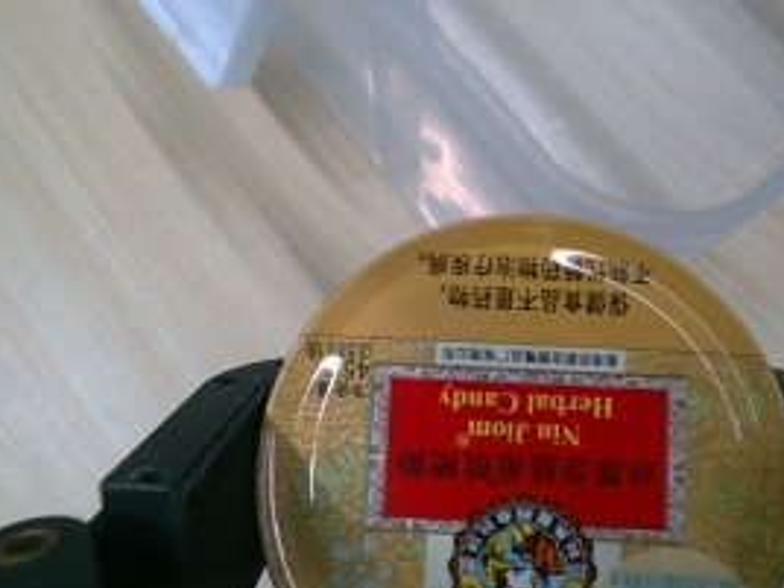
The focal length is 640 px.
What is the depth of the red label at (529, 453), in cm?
7.1
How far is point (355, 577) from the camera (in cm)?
6.9
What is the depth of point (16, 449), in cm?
20.8
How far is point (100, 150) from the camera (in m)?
0.24
